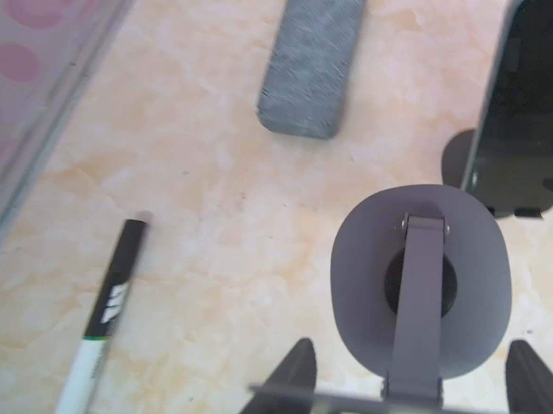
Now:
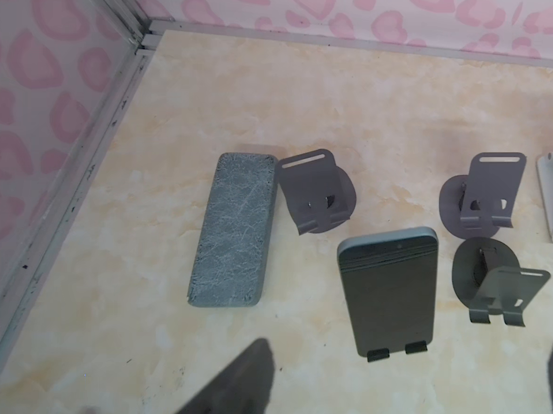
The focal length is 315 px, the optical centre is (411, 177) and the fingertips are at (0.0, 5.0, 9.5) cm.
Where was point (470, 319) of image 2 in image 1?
out of view
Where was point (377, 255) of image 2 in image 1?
out of view
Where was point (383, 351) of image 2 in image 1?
[489, 208]
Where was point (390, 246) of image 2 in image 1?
out of view
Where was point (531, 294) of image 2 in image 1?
out of view
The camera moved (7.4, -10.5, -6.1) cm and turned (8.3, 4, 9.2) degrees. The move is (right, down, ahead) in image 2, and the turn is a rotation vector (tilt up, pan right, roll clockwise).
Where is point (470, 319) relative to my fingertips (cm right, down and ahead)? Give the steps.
Same point in image 1: out of view, so can't triangulate
Estimated depth: about 32.3 cm
Right of the camera: about 6.1 cm
Down from the camera: about 13.7 cm
From the fingertips = (right, down, depth) - fingertips = (6.1, 13.7, 32.3) - (0.0, 5.0, 9.5) = (6.1, 8.7, 22.8) cm
If I closed now, would that point be between the fingertips? no
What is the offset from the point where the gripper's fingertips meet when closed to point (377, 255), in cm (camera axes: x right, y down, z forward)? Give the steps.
Same point in image 1: out of view, so can't triangulate
Estimated depth: about 21.5 cm
Right of the camera: about -2.3 cm
Down from the camera: about 5.0 cm
From the fingertips = (right, down, depth) - fingertips = (-2.3, 5.0, 21.5) - (0.0, 5.0, 9.5) = (-2.3, 0.0, 12.0) cm
If I closed now, would that point be between the fingertips? no
